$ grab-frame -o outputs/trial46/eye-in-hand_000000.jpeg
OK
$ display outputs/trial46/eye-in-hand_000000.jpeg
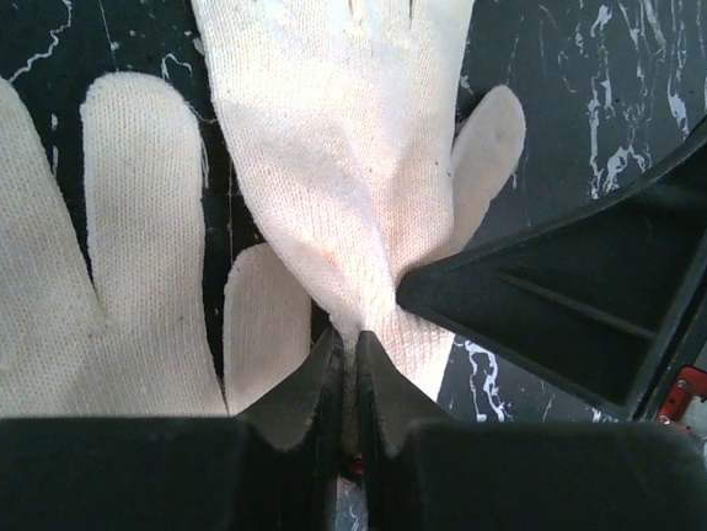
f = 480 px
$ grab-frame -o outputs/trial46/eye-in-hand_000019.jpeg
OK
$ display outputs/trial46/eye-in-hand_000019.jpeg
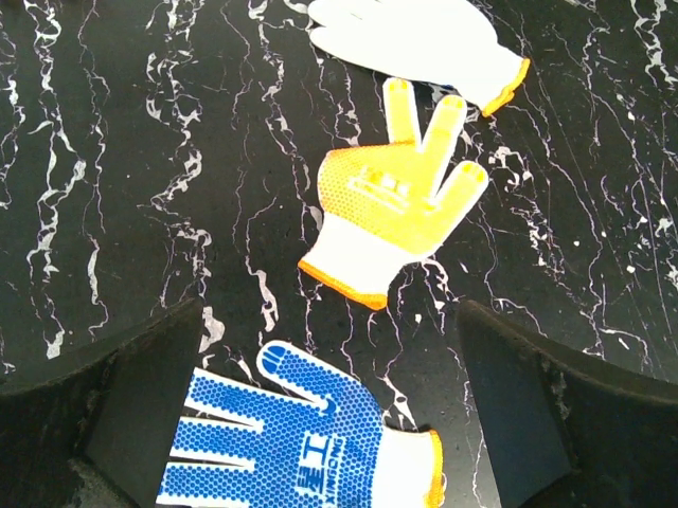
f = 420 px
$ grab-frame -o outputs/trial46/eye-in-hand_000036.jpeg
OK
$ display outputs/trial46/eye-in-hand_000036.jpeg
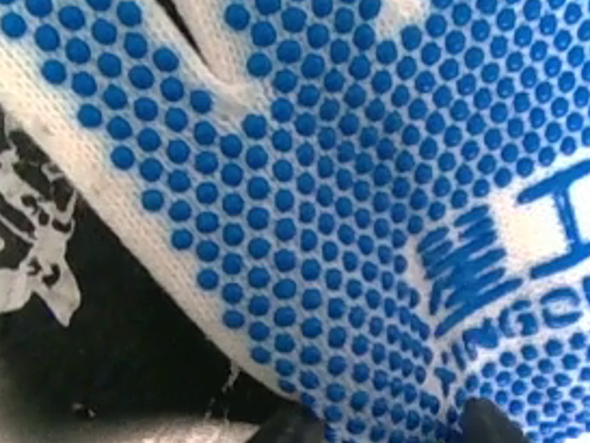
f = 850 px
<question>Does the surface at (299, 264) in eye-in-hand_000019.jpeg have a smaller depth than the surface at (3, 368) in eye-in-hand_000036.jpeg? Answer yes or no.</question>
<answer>No</answer>
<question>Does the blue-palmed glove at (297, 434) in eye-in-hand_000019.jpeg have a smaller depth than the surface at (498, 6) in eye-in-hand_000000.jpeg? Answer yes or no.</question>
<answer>No</answer>
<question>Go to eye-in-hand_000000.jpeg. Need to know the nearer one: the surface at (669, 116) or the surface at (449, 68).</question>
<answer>The surface at (449, 68)</answer>
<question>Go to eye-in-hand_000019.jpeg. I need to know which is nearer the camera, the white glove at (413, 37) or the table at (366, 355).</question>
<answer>The table</answer>
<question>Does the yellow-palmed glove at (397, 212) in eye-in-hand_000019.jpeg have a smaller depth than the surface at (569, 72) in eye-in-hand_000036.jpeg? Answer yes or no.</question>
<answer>No</answer>
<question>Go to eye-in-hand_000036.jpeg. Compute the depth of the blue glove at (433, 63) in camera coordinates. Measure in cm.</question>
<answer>12.4 cm</answer>
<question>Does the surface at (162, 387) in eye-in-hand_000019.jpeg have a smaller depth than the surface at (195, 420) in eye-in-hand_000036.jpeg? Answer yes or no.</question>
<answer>Yes</answer>
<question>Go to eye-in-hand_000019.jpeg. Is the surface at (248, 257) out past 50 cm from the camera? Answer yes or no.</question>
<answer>No</answer>
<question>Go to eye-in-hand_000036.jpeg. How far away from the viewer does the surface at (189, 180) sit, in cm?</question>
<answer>11.9 cm</answer>
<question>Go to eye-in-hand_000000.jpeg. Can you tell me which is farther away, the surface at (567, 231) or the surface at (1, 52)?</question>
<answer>The surface at (567, 231)</answer>
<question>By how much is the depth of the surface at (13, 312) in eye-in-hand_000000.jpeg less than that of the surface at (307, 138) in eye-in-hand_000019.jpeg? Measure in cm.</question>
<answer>27.1 cm</answer>
